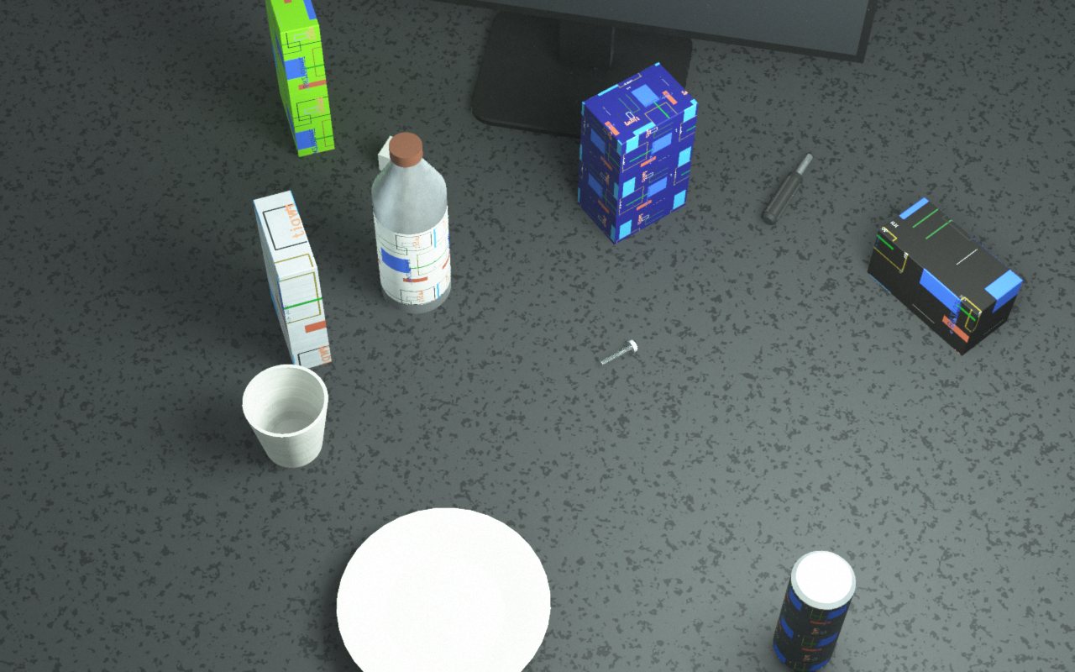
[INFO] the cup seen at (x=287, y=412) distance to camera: 172cm
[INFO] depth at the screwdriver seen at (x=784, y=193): 187cm
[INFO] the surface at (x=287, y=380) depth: 169cm
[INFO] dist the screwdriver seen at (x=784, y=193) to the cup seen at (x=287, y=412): 55cm
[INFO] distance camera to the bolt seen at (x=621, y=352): 177cm
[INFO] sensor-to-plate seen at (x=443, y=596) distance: 163cm
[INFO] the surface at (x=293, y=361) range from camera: 175cm
